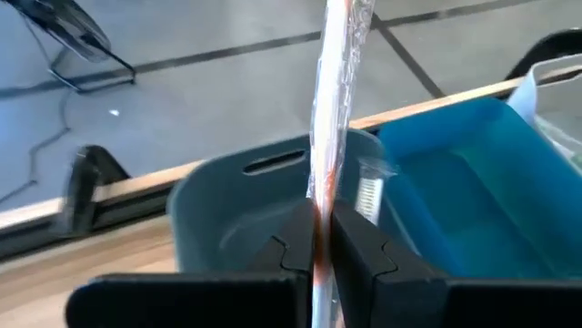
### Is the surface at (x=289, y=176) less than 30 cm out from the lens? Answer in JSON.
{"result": true}

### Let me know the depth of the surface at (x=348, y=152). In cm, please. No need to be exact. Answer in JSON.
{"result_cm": 22}

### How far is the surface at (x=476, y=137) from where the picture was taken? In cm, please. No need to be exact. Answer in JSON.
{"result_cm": 28}

